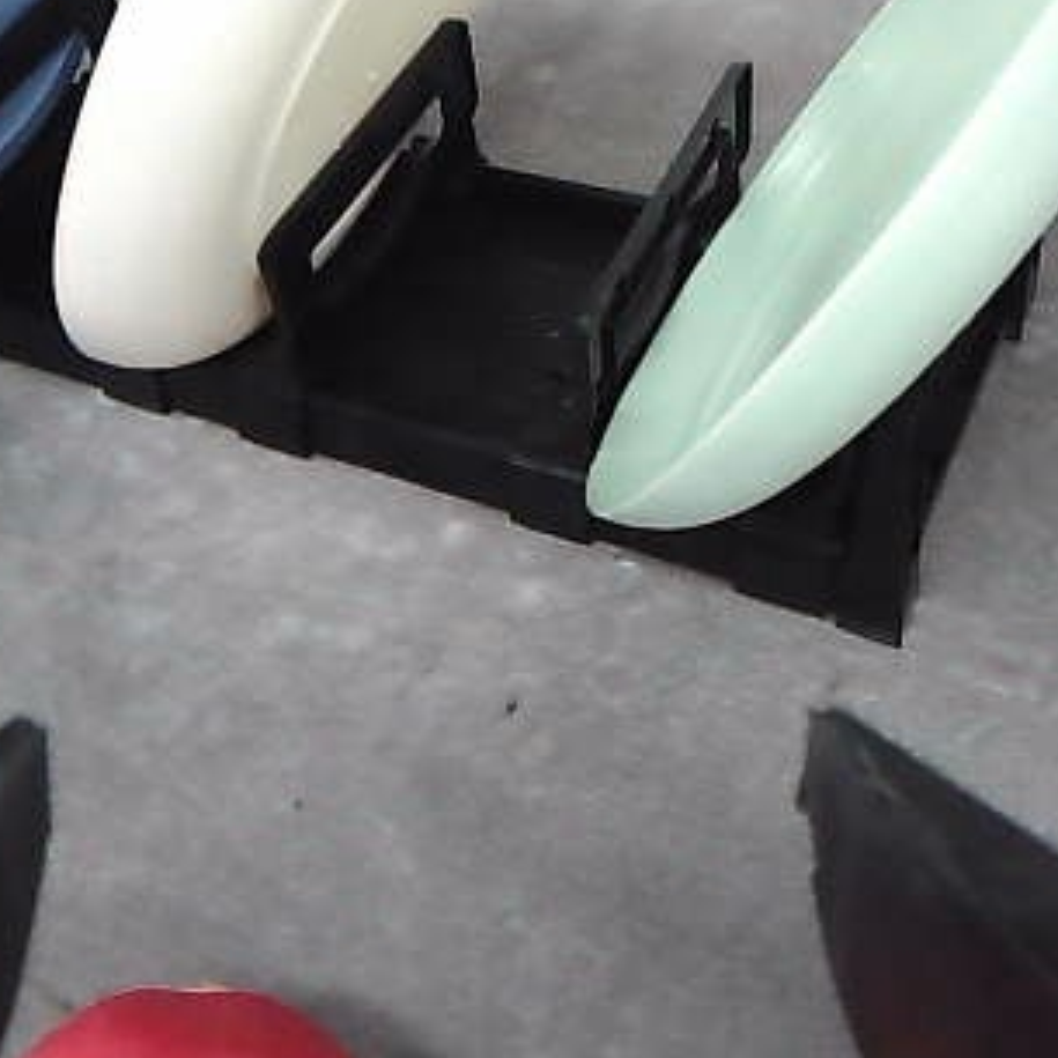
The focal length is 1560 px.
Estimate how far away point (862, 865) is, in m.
0.109
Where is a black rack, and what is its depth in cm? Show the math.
Pixel: (456, 352)
Opposite edges: (328, 454), (462, 23)
Span in the image = √((462 − 328)² + (454 − 23)²) = 451 px
True span ≈ 13.0 cm
Depth = focal length × true span / span in the image = 1560 × 13.0 / 451 = 45.0 cm
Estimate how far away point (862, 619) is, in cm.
37.3
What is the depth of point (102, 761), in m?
0.390
